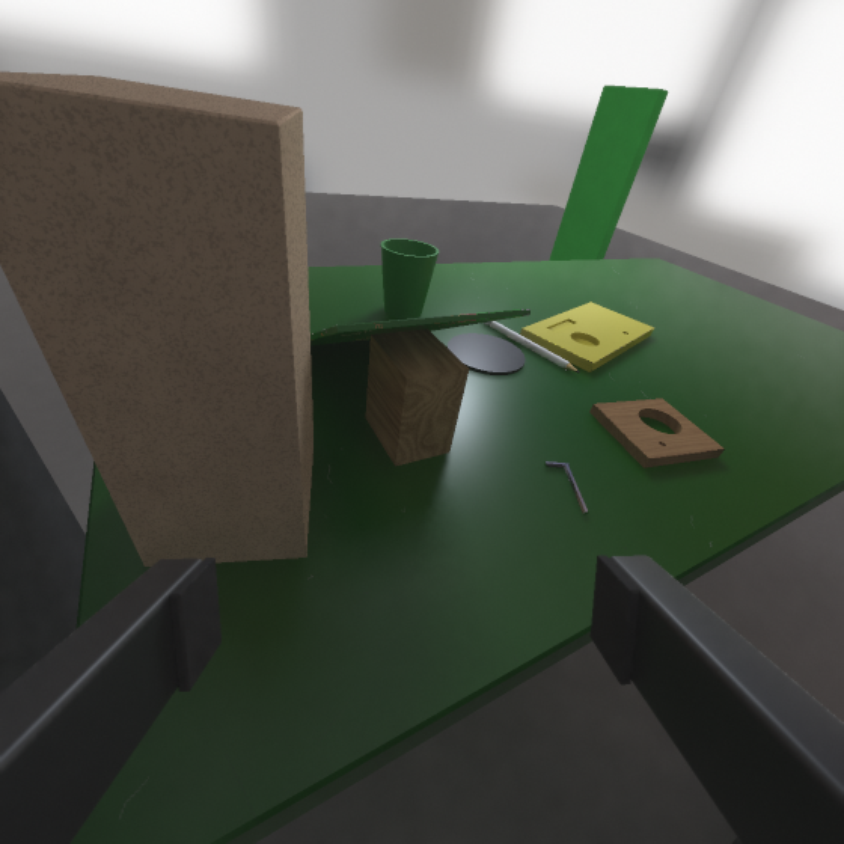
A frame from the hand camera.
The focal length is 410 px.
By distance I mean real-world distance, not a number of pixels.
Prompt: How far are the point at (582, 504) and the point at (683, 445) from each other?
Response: 132 mm.

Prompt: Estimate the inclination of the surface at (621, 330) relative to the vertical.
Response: 90 degrees.

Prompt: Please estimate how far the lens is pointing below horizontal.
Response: 37 degrees.

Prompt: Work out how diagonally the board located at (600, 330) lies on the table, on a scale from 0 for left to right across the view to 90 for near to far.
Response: 44 degrees.

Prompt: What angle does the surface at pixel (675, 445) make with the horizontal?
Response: 0 degrees.

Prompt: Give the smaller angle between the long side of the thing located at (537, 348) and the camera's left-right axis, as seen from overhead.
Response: 50 degrees.

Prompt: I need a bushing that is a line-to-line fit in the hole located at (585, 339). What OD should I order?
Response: 35 mm.

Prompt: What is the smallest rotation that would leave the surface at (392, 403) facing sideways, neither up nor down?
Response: 0 degrees.

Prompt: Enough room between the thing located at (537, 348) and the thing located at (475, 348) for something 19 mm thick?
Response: No.

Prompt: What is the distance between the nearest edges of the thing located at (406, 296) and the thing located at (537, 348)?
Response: 76 mm.

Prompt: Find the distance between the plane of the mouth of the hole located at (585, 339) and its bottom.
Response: 8 mm.

